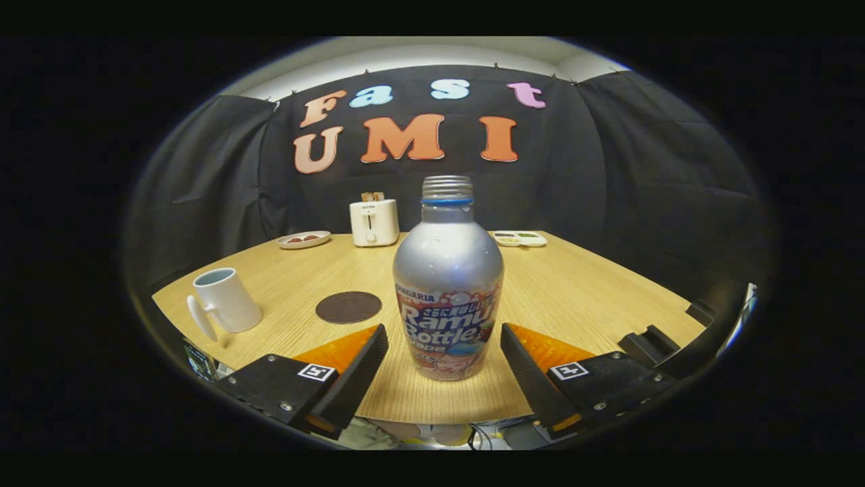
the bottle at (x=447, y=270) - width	59 mm
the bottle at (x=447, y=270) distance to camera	106 mm
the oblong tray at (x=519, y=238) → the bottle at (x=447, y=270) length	540 mm
